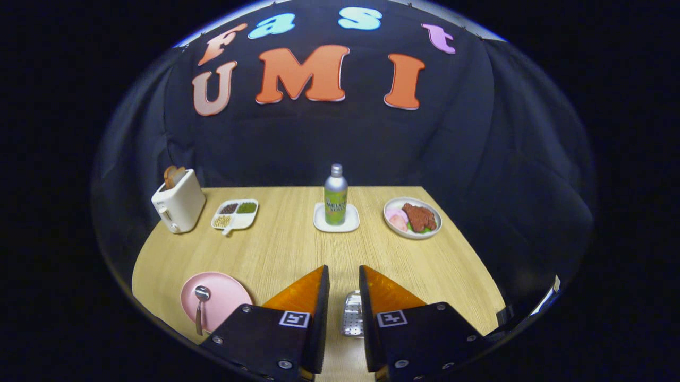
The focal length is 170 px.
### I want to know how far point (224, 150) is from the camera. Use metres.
0.662

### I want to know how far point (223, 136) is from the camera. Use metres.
0.616

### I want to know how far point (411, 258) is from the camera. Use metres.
0.409

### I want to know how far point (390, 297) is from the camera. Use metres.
0.088

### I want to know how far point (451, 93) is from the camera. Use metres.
0.487

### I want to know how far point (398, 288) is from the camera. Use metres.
0.098

